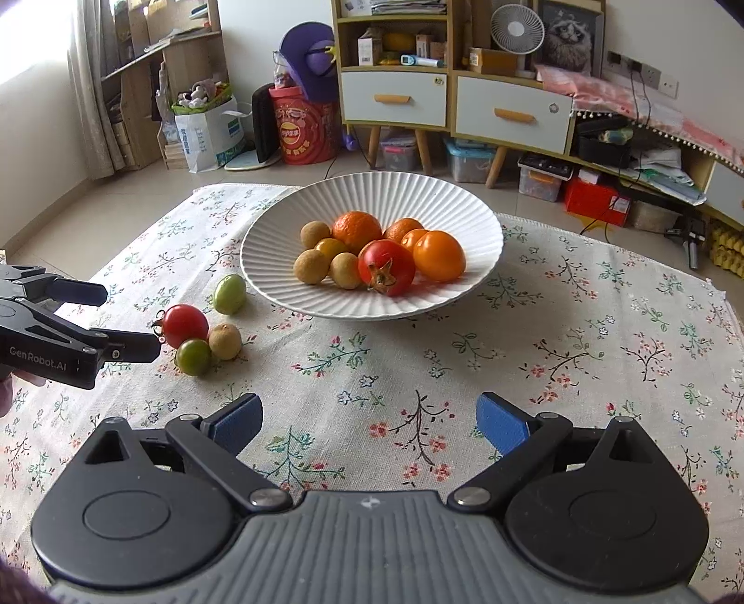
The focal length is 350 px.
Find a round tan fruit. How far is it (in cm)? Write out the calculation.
Location: (311, 265)
Endpoints: (301, 280), (322, 253)
Size in the image = √((322 - 301)² + (280 - 253)²) = 34 px
Physical size ≈ 2.5 cm
Depth = focal length · physical size / size in the image = 350 · 2.5 / 34 = 25.7 cm
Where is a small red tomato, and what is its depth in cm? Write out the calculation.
Location: (386, 263)
Endpoints: (360, 255), (413, 278)
Size in the image = √((413 - 360)² + (278 - 255)²) = 58 px
Physical size ≈ 3.9 cm
Depth = focal length · physical size / size in the image = 350 · 3.9 / 58 = 23.5 cm
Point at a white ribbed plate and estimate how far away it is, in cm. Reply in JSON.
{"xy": [391, 196], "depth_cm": 32.9}
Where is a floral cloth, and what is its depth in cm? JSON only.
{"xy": [580, 328], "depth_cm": 23.9}
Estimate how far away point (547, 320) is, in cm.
24.7
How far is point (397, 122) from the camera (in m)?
1.022
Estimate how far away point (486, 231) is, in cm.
25.9
